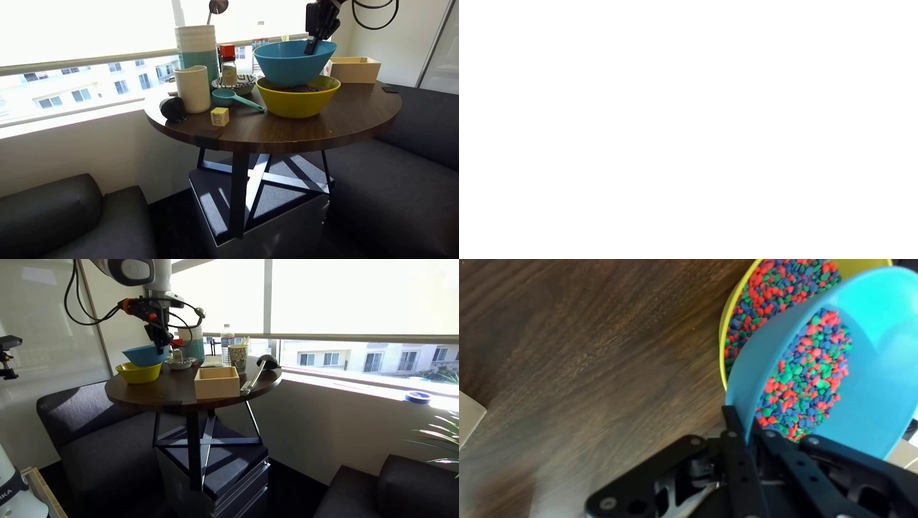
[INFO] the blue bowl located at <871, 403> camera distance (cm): 23.1
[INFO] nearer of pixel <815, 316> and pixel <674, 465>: pixel <674, 465>
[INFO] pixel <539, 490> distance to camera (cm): 26.9
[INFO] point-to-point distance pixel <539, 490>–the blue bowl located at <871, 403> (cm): 32.8
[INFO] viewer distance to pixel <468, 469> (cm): 23.6
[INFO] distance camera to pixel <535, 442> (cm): 24.6
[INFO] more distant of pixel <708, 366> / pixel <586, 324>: pixel <708, 366>
